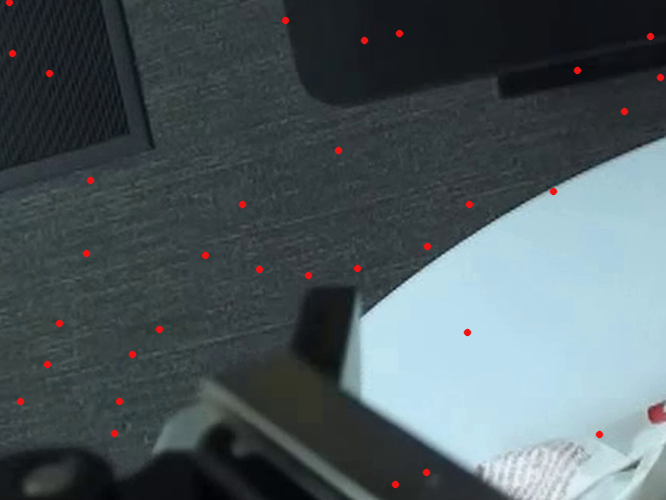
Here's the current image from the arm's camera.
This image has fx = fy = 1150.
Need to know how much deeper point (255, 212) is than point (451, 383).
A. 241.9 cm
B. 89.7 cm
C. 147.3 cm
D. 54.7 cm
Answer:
B. 89.7 cm
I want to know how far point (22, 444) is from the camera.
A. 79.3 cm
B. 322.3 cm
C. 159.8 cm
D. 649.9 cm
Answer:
C. 159.8 cm
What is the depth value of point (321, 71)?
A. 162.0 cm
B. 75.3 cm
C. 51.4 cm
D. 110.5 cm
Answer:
C. 51.4 cm
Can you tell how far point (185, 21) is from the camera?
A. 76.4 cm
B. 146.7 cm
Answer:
B. 146.7 cm
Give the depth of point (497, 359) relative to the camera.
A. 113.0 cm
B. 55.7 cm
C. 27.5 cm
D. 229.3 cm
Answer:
B. 55.7 cm
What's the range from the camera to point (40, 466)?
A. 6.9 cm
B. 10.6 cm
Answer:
B. 10.6 cm
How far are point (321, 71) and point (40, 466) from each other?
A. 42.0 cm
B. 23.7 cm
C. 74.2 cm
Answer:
A. 42.0 cm
